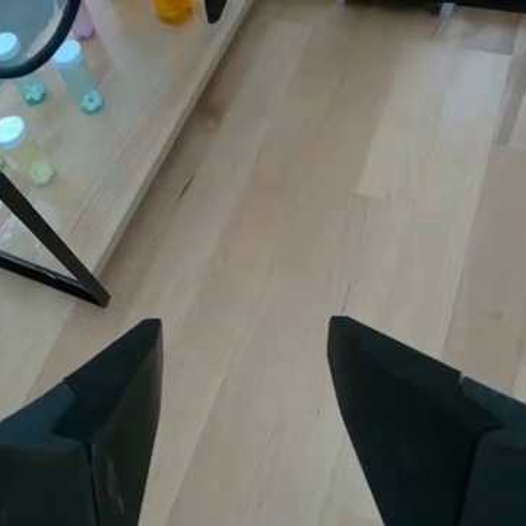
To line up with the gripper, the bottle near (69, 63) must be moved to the right in this image.
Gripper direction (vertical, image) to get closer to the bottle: up.
